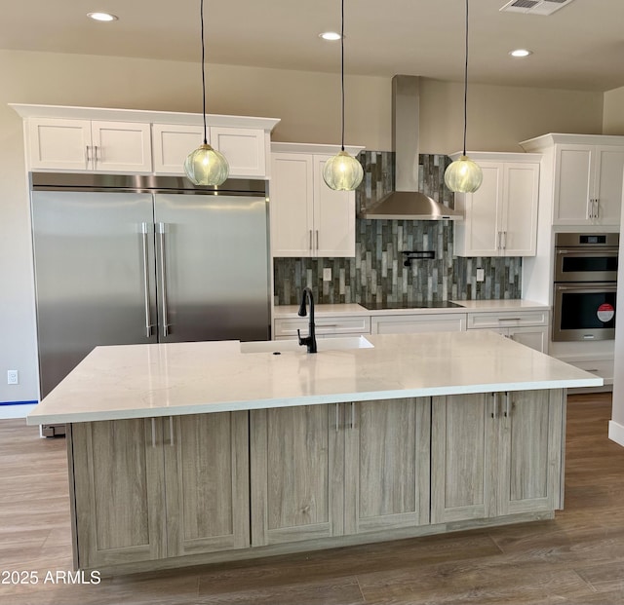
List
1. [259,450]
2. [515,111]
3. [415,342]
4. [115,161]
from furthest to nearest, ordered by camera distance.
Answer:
[515,111] → [115,161] → [415,342] → [259,450]

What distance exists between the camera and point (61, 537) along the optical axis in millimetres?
2668

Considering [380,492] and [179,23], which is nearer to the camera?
[380,492]

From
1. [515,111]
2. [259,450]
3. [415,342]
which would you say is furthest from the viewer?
[515,111]

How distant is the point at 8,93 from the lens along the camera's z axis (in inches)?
167

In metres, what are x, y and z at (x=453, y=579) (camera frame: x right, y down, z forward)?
(0.63, 1.22, 2.35)

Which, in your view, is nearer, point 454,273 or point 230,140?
point 230,140

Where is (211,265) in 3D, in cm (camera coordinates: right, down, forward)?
(-78, -29, 410)

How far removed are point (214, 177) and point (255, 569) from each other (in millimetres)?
1810

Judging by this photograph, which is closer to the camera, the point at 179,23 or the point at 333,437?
the point at 333,437

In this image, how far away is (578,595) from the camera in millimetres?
2221

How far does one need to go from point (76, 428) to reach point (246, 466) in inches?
28.8

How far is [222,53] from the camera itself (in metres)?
4.22

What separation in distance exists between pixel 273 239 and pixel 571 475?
281cm

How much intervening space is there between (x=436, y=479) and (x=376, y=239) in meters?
2.89

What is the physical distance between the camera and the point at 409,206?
184 inches

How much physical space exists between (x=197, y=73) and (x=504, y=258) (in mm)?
3377

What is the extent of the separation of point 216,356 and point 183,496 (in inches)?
29.7

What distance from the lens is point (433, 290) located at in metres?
5.21

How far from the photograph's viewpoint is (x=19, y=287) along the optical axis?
4.43 m

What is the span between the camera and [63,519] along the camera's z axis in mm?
2838

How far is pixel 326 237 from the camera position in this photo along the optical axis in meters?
4.65

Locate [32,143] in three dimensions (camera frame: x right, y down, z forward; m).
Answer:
(-1.99, -1.13, 3.79)
